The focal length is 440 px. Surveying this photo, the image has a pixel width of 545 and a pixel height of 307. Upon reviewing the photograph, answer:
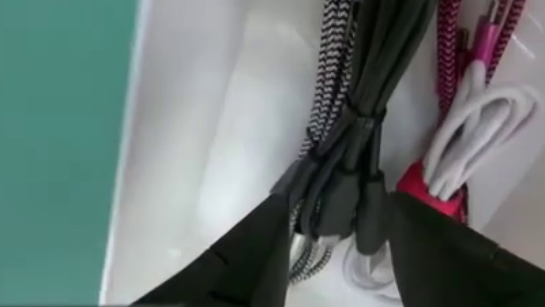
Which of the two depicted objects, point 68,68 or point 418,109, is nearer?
point 418,109

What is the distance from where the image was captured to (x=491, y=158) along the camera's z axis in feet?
0.529

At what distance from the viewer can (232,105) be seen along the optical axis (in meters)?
0.175

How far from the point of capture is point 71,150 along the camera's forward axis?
0.674ft

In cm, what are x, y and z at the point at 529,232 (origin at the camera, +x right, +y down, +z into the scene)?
(9.0, 2.8, 15.0)

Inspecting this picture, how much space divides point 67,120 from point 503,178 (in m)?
0.181

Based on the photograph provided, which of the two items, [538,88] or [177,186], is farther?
[177,186]

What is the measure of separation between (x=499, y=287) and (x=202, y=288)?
0.043 metres

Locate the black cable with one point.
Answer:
[390, 27]

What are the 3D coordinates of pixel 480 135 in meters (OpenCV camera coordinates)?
(0.066, -0.006, 0.137)

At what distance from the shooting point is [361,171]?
5.17 inches

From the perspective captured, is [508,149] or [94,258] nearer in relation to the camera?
[508,149]

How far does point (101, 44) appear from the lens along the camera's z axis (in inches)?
6.88

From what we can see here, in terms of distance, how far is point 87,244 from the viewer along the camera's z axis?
0.773 ft

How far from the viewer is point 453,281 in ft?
0.236

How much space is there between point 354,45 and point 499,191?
0.095 meters

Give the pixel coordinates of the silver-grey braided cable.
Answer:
(335, 22)

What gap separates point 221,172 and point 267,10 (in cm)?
7.3

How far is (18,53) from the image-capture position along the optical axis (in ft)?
0.607
